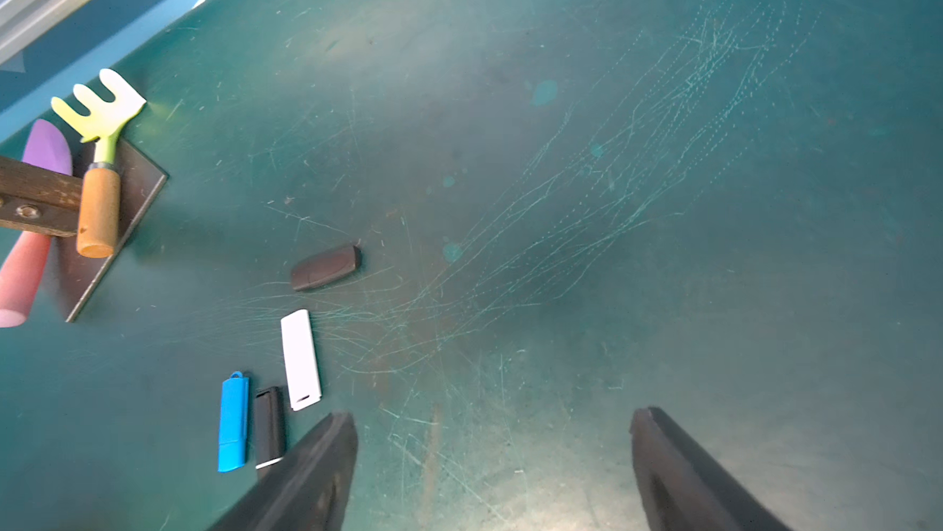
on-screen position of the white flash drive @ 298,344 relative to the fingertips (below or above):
above
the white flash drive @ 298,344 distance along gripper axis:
126 mm
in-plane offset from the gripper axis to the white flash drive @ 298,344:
left: 129 mm, then down: 84 mm
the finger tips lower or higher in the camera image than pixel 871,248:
lower
